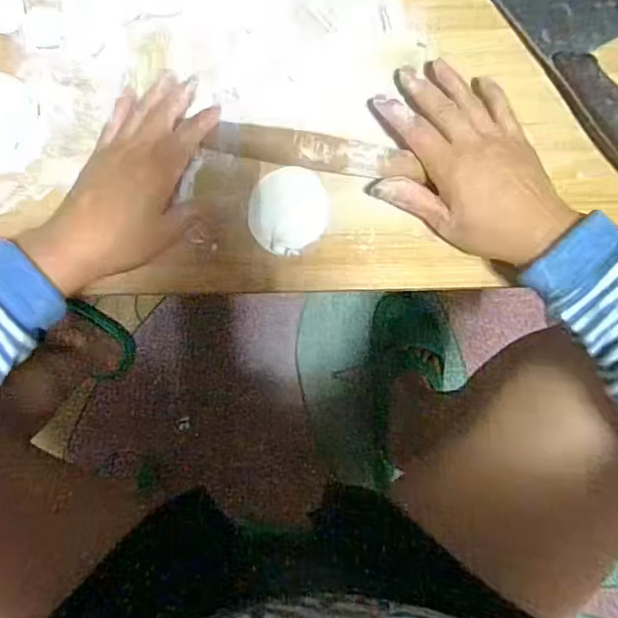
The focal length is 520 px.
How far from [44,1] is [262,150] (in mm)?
233

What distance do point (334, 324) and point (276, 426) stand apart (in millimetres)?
191

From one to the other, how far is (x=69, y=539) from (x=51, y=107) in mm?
661

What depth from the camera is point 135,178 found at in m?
0.32

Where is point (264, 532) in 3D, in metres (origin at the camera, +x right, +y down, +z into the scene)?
(-0.078, 0.342, 0.869)

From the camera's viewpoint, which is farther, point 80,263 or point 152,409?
point 152,409

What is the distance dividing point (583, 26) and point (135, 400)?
2.488 ft

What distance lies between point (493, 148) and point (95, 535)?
0.77 meters

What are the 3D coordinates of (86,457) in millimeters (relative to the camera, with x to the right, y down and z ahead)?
(-350, 227, 808)

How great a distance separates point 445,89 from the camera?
1.275 ft

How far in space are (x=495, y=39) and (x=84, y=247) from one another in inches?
14.17

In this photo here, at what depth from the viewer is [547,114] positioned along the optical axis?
1.376 ft

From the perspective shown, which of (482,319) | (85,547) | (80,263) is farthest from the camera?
(482,319)

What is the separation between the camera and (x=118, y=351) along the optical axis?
828 millimetres

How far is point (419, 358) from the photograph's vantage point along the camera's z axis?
870 mm

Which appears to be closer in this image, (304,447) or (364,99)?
(364,99)

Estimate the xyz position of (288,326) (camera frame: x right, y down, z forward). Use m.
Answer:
(-0.041, 0.025, 0.888)

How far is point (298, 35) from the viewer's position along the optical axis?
0.41 meters

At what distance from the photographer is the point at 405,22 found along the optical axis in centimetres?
41.9

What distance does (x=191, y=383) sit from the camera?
87.8 centimetres

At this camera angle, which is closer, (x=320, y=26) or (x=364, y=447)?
(x=320, y=26)

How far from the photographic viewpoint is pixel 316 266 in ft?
1.30

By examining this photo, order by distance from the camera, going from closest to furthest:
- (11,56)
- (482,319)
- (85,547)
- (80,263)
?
(80,263) < (11,56) < (85,547) < (482,319)
